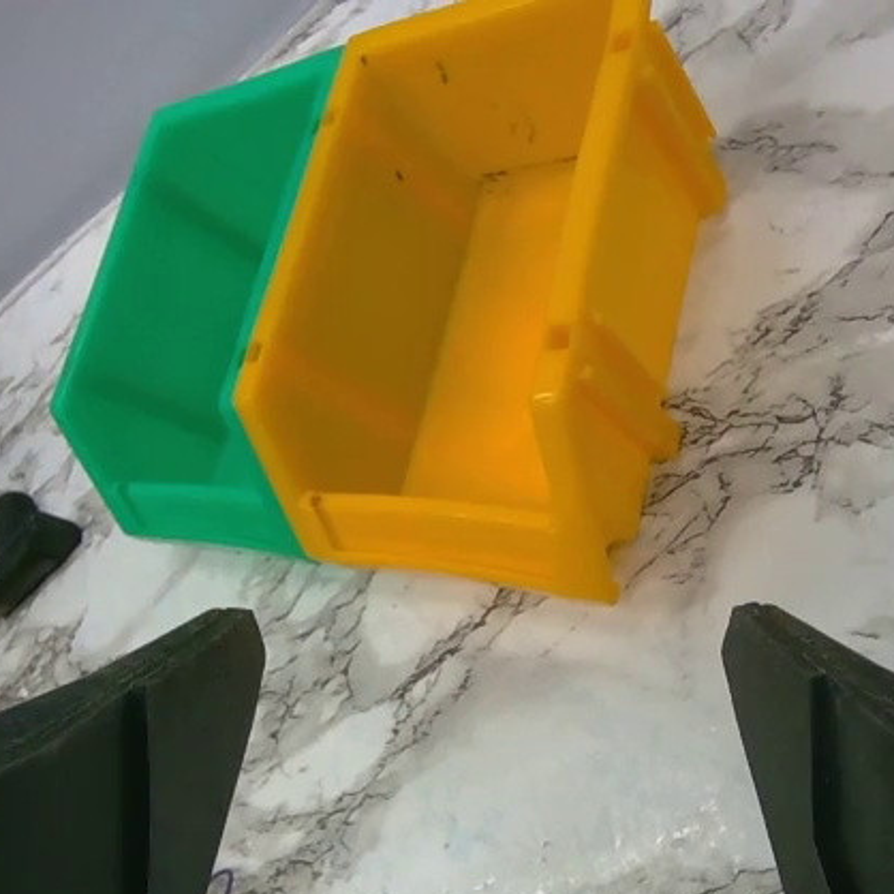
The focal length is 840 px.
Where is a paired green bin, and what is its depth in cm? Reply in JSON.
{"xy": [144, 411], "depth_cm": 35.9}
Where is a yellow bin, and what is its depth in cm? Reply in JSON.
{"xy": [458, 364], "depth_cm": 32.4}
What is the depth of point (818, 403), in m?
0.25
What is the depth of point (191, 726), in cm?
11.9
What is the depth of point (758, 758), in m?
0.14
